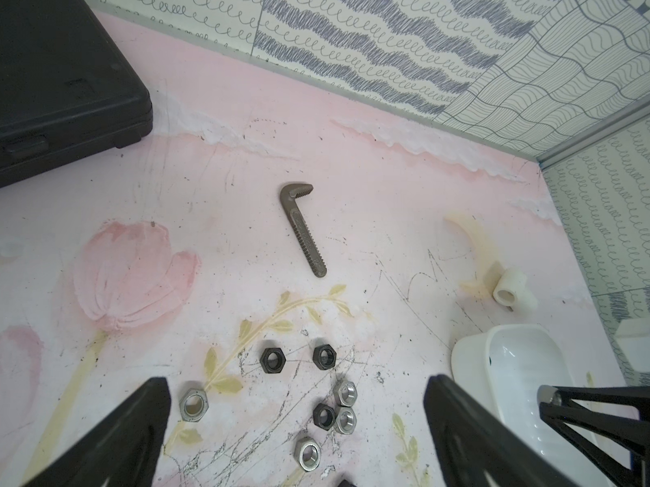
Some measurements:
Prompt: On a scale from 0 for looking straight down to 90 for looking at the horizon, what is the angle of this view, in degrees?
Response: 34

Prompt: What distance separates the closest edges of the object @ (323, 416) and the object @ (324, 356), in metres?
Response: 0.03

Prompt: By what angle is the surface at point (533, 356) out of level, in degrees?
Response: 47

